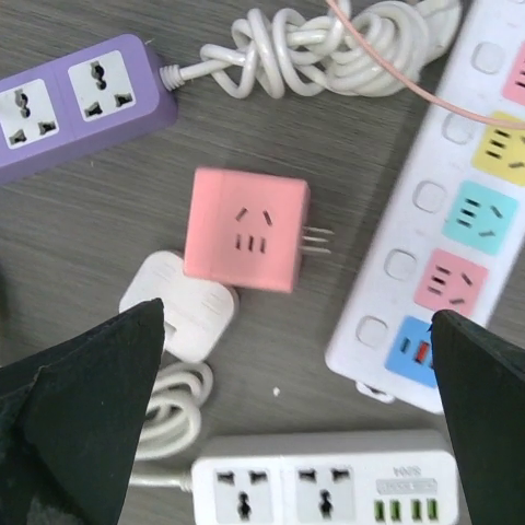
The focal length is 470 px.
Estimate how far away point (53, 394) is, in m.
0.086
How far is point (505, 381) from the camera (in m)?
0.095
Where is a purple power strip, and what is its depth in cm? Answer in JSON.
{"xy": [74, 106], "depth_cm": 27.6}
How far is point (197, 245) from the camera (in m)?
0.248
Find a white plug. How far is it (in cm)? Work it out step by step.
Position in the image: (200, 301)
Edges: (133, 277), (221, 333)
Apparent size = sqrt((221 - 133)^2 + (333 - 277)^2) = 104 px
True size ≈ 6.5 cm
Distance = focal length * true size / apparent size = 470 * 6.5 / 104 = 29.4 cm
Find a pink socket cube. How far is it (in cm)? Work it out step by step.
Position in the image: (248, 212)
Edges: (188, 221), (301, 237)
Apparent size = sqrt((301 - 188)^2 + (237 - 221)^2) = 114 px
True size ≈ 6.0 cm
Distance = focal length * true size / apparent size = 470 * 6.0 / 114 = 24.7 cm
